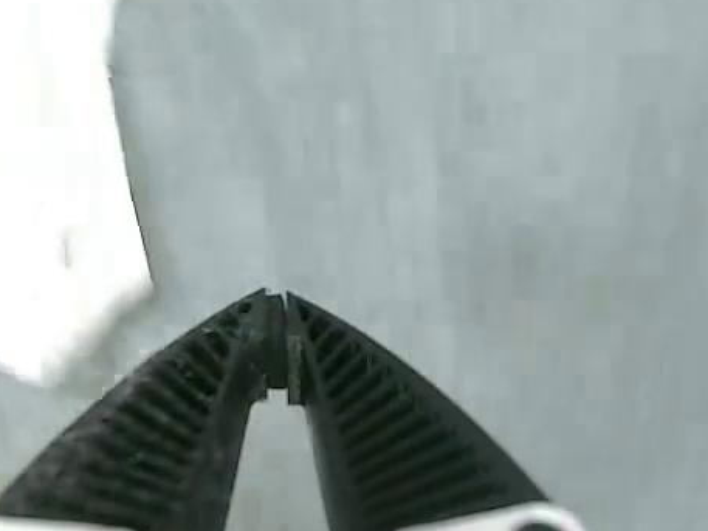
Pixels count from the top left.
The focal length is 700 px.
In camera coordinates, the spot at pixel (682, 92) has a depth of 245 millimeters.
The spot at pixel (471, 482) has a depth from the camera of 91 millimeters.
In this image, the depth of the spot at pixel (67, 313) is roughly 224 millimeters.
